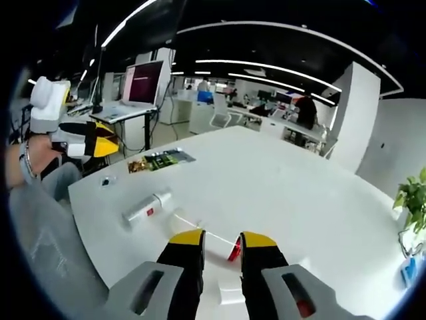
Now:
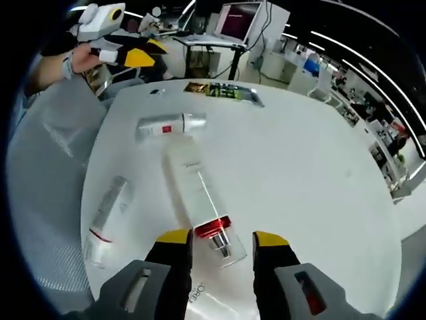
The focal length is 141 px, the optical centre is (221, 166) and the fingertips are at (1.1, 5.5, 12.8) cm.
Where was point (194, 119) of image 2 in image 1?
[164, 195]
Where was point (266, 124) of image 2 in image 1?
[208, 172]
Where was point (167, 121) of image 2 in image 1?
[147, 205]
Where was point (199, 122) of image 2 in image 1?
[168, 195]
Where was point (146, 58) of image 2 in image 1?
[111, 145]
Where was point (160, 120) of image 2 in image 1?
[142, 207]
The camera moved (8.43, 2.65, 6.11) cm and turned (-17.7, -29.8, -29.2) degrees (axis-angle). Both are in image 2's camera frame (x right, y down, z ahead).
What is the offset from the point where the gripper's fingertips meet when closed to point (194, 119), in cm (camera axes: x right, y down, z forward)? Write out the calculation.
In image 1: (164, 195)
Lens distortion: small
Corrected for the turn = (164, 195) rotated by (17.7, 29.8, 29.2) degrees = (242, 140)
Shift in x = 242 - 194 = 48 px
Pixels from centre = 242 - 221 = 21 px
Depth = (focal length * move right - pixels from centre * move ahead) / shift = (141 * 8.43 - 21 * 6.11) / 48 = (1188.63 - 128.31) / 48 = 1060.32 / 48 = 22.1 cm
Right of the camera ≈ -4.6 cm
Down from the camera ≈ -7.8 cm
Offset = (right, down, depth) - fingertips = (-4.6, -7.8, 22.1) - (1.1, 5.5, 12.8) = (-5.7, -13.3, 9.3) cm
Between the fingers? no
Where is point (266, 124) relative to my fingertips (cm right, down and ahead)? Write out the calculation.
In image 1: (208, 172)
Lens distortion: too large to triangulate
Depth ≈ 30.4 cm
Right of the camera ≈ 10.3 cm
Down from the camera ≈ -9.8 cm
Offset = (right, down, depth) - fingertips = (10.3, -9.8, 30.4) - (1.1, 5.5, 12.8) = (9.2, -15.3, 17.6) cm
Between the fingers? no
